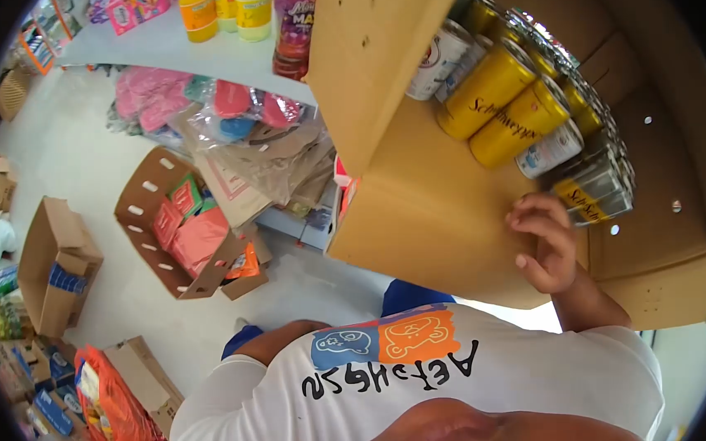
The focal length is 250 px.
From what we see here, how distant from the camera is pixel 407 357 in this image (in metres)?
0.211

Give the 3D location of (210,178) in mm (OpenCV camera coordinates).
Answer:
(-337, -101, 529)

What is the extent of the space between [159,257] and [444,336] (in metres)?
0.816

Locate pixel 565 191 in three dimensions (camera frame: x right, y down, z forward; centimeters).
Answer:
(28.6, -4.2, 25.0)

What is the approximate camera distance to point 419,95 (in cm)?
26.7

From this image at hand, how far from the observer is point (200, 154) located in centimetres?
51.6

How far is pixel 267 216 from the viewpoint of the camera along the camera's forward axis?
2.952 ft

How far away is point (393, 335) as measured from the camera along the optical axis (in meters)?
0.245

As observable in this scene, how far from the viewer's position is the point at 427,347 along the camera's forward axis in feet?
0.709

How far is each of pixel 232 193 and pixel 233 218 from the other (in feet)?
0.185

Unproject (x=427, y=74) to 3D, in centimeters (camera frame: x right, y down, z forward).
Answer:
(8.2, -16.2, 23.8)

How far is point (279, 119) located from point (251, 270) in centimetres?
50.6

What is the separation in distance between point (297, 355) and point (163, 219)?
0.765m

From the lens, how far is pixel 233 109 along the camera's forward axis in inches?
16.71

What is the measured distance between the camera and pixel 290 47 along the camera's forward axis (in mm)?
216

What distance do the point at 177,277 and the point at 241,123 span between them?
1.663 feet

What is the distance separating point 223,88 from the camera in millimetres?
430
